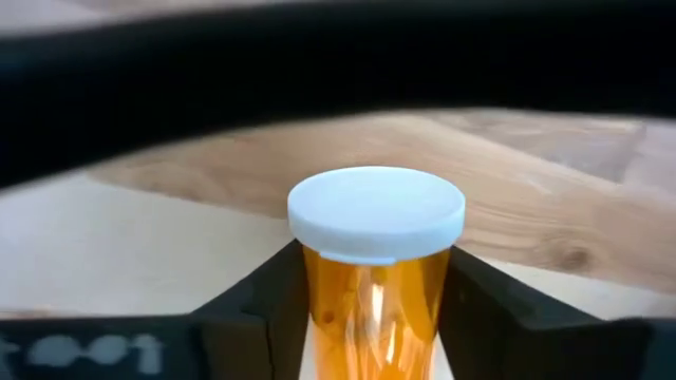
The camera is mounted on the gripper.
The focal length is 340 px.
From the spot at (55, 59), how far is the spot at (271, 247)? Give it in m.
roughly 0.075 meters
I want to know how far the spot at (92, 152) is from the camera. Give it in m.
I'd estimate 0.091 meters.
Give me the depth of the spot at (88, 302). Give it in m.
I'd estimate 0.104 meters.
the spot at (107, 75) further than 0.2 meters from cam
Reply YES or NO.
NO.
